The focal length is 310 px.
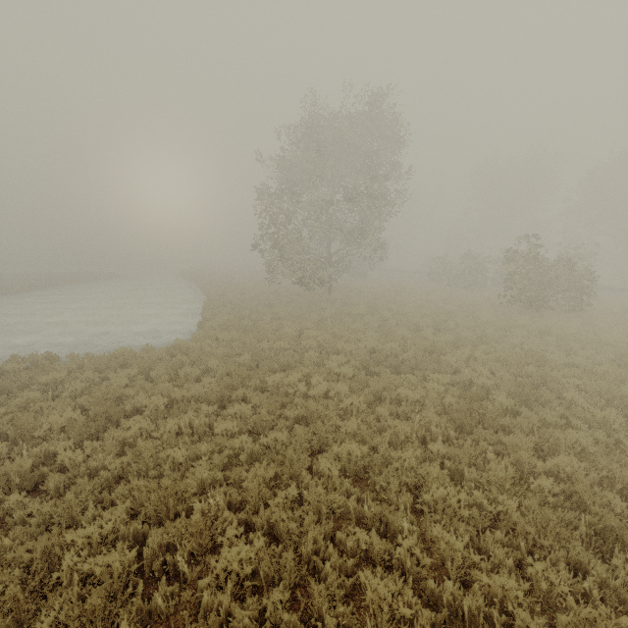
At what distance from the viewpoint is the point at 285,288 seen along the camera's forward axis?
2967cm

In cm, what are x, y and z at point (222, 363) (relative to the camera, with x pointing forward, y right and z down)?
(1066, -312, 168)

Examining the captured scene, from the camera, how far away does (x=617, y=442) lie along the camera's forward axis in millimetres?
6898

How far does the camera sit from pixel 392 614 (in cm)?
380

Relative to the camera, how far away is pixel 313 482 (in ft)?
18.1

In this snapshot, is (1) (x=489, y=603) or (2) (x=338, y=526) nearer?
(1) (x=489, y=603)

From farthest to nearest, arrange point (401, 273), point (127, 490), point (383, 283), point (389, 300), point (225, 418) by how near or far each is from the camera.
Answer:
point (401, 273)
point (383, 283)
point (389, 300)
point (225, 418)
point (127, 490)

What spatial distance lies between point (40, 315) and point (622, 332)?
33893mm

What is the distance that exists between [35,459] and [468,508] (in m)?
8.12

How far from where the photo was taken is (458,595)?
3.77 m

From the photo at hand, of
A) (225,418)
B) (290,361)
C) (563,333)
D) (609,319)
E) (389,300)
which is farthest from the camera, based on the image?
(389,300)

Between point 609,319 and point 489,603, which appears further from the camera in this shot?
point 609,319

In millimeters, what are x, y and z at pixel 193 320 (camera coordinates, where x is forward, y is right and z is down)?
(19484, -7459, 396)

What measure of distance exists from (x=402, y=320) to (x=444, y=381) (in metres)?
8.30

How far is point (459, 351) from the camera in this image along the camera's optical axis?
38.8 ft

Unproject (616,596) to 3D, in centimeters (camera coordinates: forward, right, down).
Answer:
(386, 372, 347)

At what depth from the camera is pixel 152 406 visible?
776 cm

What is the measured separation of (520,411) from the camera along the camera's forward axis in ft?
25.8

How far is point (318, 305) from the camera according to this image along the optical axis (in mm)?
21516

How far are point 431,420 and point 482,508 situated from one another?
2265 millimetres

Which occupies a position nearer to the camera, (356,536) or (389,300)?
(356,536)
